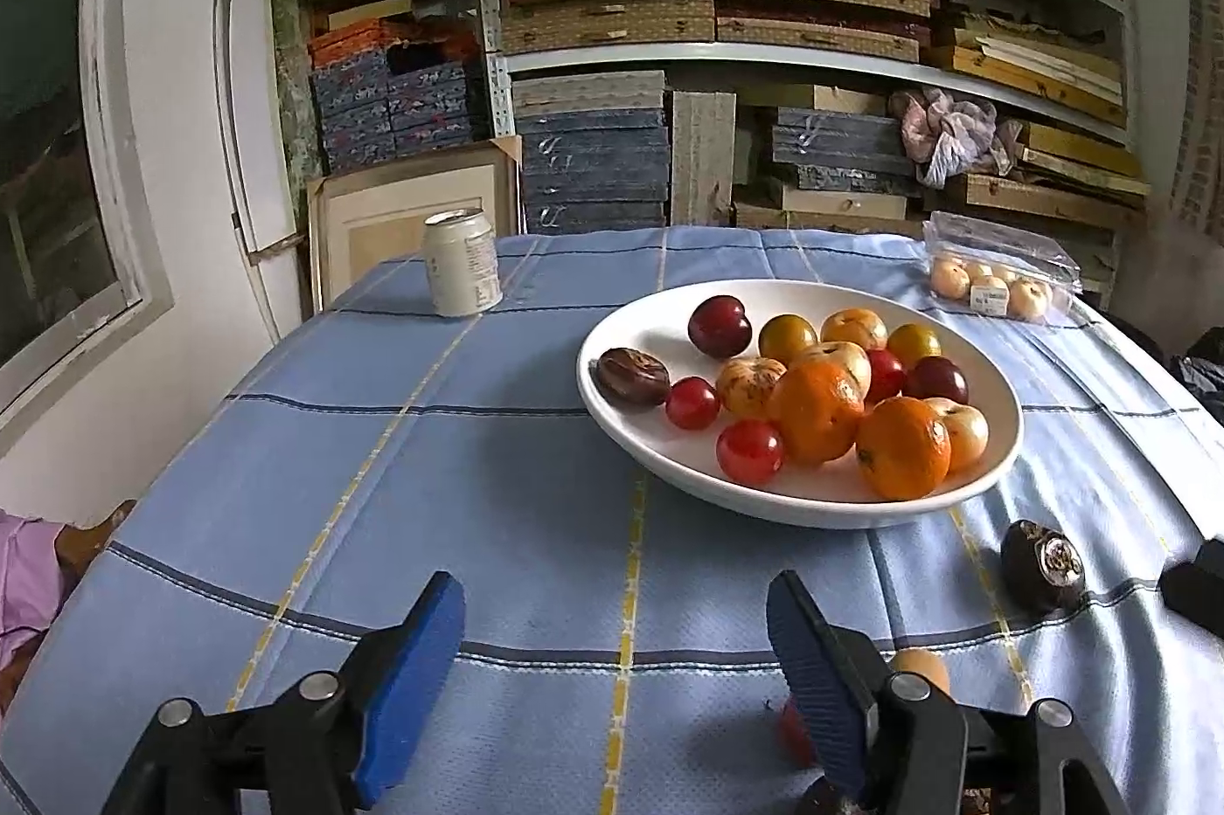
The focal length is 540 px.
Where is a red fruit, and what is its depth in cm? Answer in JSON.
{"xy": [694, 404], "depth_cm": 26.9}
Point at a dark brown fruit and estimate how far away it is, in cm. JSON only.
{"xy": [631, 376], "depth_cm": 28.1}
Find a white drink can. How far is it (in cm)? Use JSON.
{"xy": [456, 246], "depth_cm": 41.4}
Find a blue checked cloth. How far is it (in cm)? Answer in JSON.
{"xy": [398, 443], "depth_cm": 30.5}
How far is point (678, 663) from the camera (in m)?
0.183
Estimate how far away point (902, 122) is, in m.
1.069
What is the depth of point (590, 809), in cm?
13.9
